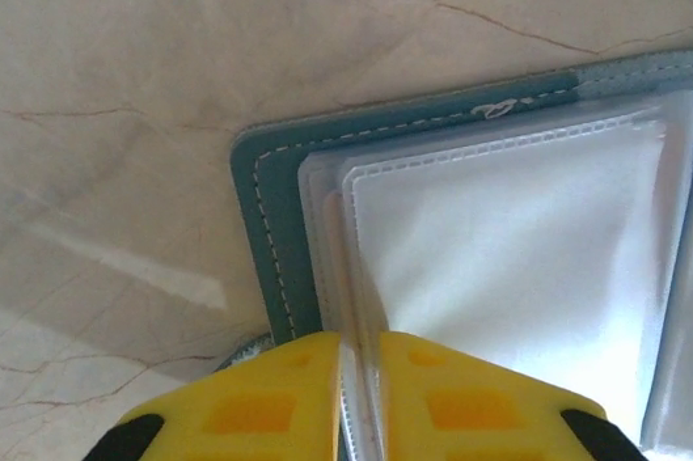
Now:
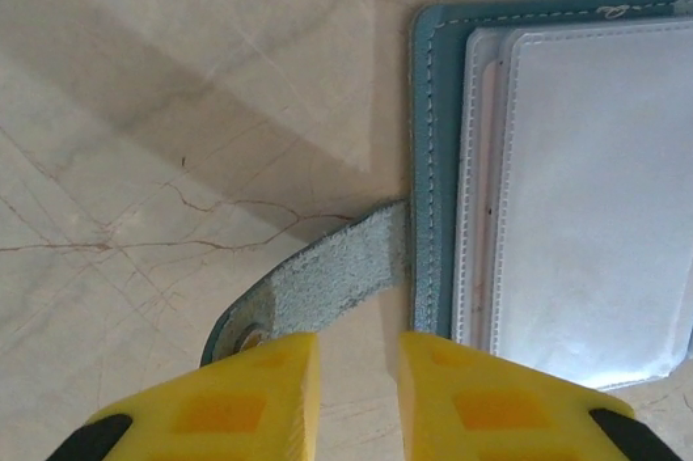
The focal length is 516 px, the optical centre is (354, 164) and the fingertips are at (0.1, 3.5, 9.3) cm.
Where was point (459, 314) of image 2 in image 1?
[350, 446]
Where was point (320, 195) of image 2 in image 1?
[167, 340]
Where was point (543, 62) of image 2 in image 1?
[386, 194]
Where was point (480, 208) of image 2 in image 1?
[349, 344]
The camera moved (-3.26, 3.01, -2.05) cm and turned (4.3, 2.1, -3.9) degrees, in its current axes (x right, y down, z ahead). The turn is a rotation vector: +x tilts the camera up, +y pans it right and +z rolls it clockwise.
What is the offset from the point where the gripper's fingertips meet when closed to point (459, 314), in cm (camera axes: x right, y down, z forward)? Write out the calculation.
In image 1: (350, 446)
Lens distortion: small
Corrected for the turn = (350, 446) rotated by (-4.3, -2.1, 3.9) degrees = (309, 497)
Shift in y = 497 - 314 = 183 px
Pixels from centre = 497 - 164 = 333 px
Depth = (focal length × move down - pixels from centre × move ahead) / shift = (516 × 3.01 - 333 × (-2.05)) / 183 = (1553.16 - (-682.65)) / 183 = 2235.81 / 183 = 12.2 cm
Right of the camera = (x - centre x) × depth / focal length = (459 - 354) × 12.2 / 516 = 2.5 cm
Down from the camera = (y - centre y) × depth / focal length = (314 - 164) × 12.2 / 516 = 3.5 cm
From the fingertips = (right, down, depth) - fingertips = (2.5, 3.5, 12.2) - (0.1, 3.5, 9.3) = (2.4, 0.0, 2.9) cm
Between the fingers? no
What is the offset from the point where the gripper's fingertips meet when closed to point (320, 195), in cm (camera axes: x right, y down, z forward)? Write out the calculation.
In image 1: (167, 340)
Lens distortion: small
Corrected for the turn = (167, 340) rotated by (-4.3, -2.1, 3.9) degrees = (126, 373)
Shift in x = 126 - 320 = -194 px
Pixels from centre = 126 - 354 = -228 px
Depth = (focal length × move right - pixels from centre × move ahead) / shift = (516 × (-3.26) - (-228) × (-2.05)) / (-194) = (-1682.16 - 467.4) / (-194) = -2149.56 / (-194) = 11.1 cm
Right of the camera = (x - centre x) × depth / focal length = (320 - 354) × 11.1 / 516 = -0.7 cm
Down from the camera = (y - centre y) × depth / focal length = (195 - 164) × 11.1 / 516 = 0.7 cm
From the fingertips = (right, down, depth) - fingertips = (-0.7, 0.7, 11.1) - (0.1, 3.5, 9.3) = (-0.8, -2.8, 1.8) cm
Between the fingers? no
